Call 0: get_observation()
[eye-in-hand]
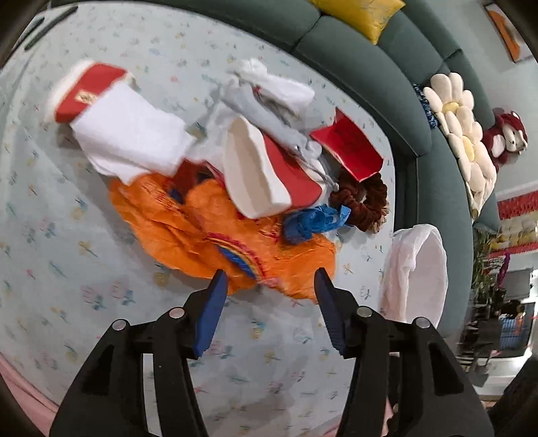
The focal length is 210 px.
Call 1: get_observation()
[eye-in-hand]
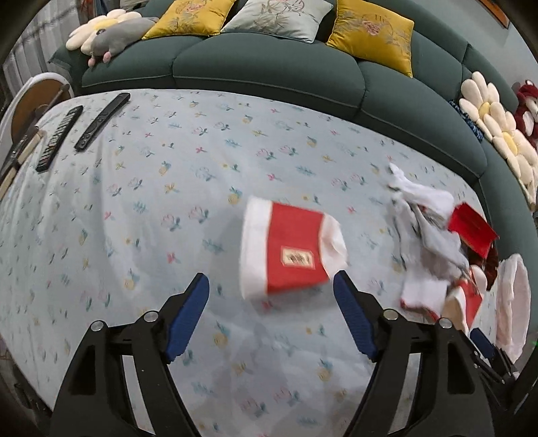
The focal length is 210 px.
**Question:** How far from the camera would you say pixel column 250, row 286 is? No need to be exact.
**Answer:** about 14 cm

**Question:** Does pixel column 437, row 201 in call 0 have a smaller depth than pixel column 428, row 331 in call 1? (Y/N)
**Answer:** N

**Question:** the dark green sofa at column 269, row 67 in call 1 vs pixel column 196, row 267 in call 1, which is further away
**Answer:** the dark green sofa at column 269, row 67 in call 1

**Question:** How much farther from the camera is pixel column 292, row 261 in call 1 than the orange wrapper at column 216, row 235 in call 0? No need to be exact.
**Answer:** 3 cm

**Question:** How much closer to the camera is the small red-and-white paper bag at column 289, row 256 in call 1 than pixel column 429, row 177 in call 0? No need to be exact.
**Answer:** 48 cm

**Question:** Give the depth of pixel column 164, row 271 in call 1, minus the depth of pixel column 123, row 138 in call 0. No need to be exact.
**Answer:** 6 cm

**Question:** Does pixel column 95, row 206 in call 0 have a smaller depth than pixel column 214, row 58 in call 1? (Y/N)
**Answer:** Y

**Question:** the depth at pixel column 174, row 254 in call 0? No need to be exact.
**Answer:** about 14 cm

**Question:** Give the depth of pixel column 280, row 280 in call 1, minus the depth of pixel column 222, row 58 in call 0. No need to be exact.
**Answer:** -7 cm

